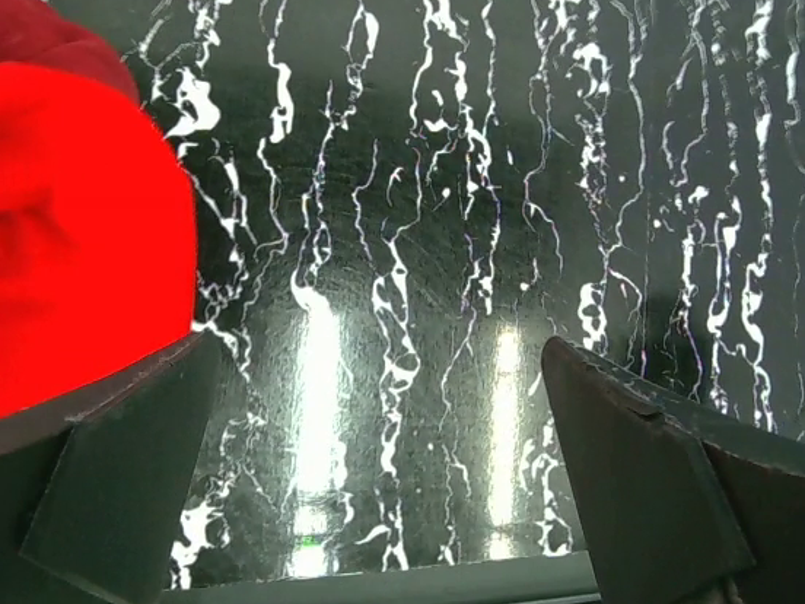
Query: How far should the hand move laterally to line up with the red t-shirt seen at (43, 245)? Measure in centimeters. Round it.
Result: left: 13 cm
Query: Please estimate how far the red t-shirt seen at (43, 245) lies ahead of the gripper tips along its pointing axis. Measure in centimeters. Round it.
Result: roughly 7 cm
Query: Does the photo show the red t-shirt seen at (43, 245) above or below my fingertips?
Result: above
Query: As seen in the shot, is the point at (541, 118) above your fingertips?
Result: yes
